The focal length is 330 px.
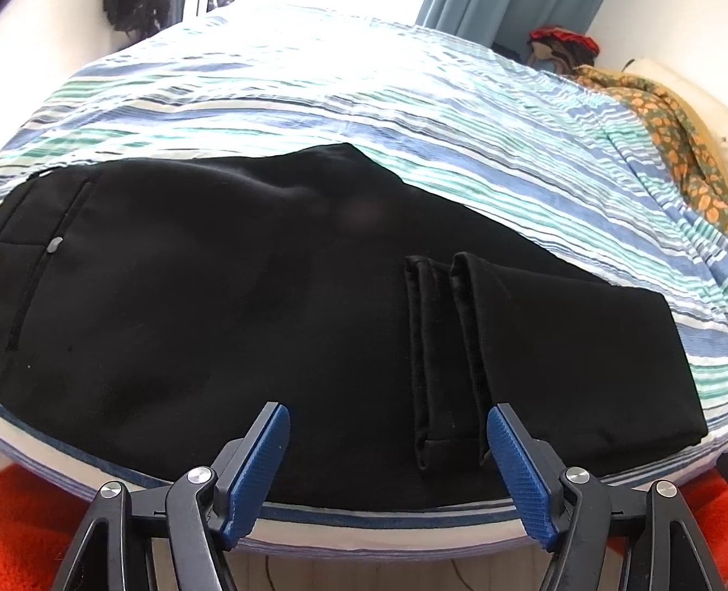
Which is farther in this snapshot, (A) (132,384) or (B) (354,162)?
(B) (354,162)

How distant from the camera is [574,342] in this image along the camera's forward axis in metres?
0.198

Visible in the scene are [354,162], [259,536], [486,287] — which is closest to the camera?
[259,536]

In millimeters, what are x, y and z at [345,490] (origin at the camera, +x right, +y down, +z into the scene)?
(-9, 85, 128)

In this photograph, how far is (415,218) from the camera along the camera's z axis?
9.35 inches

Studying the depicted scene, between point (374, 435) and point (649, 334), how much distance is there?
0.277 m

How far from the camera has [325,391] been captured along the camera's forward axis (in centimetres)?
15.1

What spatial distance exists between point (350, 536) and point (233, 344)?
0.343 ft

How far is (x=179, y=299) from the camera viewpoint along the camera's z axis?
157 mm

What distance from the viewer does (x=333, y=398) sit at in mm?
150

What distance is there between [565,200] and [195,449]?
500 mm

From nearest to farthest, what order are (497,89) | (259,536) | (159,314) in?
1. (259,536)
2. (159,314)
3. (497,89)

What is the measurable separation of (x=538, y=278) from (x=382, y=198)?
0.128 metres

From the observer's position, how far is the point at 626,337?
215 mm

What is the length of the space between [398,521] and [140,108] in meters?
0.534

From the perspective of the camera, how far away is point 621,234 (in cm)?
40.3

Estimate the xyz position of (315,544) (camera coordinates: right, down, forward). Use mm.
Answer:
(-23, 107, 115)

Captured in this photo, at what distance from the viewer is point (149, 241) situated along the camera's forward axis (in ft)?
0.568

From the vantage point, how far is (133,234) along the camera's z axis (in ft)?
0.569

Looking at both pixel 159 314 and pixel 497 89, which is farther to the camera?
pixel 497 89

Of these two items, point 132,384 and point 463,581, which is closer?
point 132,384

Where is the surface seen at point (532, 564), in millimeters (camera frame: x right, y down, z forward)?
(354, 574, 472)

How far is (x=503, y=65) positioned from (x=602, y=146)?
2.121 ft
